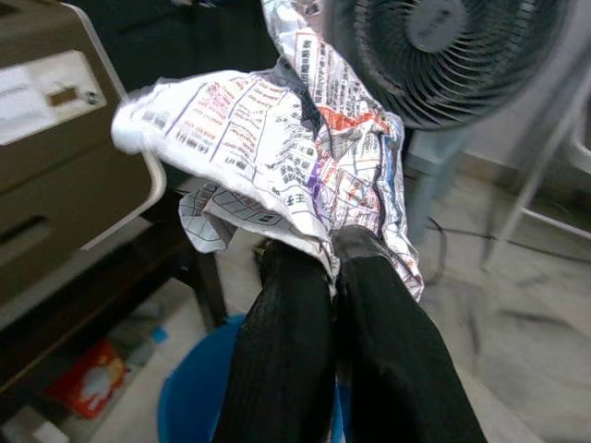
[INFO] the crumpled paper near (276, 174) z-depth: 8.4 cm.
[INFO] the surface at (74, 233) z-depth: 35.2 cm.
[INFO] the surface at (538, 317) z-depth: 90.3 cm.
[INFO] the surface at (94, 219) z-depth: 36.5 cm.
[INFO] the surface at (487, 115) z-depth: 45.0 cm.
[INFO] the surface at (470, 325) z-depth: 88.7 cm.
